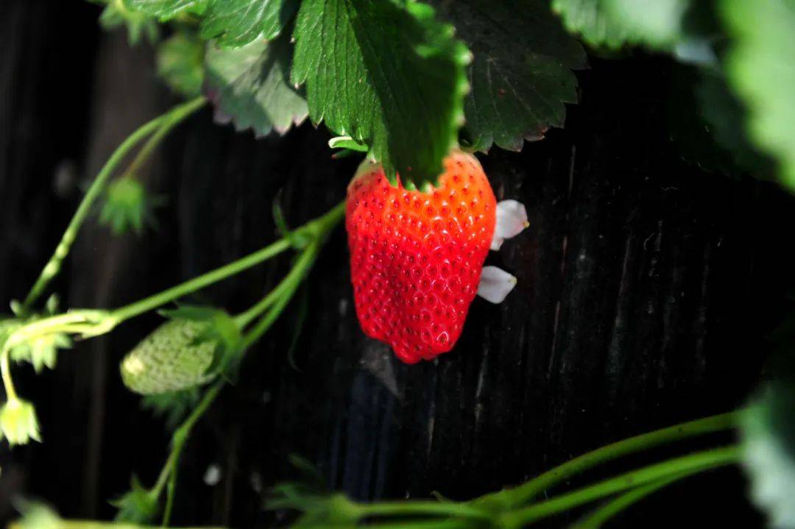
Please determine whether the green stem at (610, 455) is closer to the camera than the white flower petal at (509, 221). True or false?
True
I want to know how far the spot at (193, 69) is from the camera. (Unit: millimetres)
About 376 millimetres from the camera.
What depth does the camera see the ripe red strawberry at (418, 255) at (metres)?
The camera is 0.253 metres from the ripe red strawberry at (418, 255).
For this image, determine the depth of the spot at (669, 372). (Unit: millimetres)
Estimated at 243 millimetres.
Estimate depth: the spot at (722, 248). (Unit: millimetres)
Depth: 239 millimetres.
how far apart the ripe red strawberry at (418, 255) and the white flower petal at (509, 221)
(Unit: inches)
1.1 inches
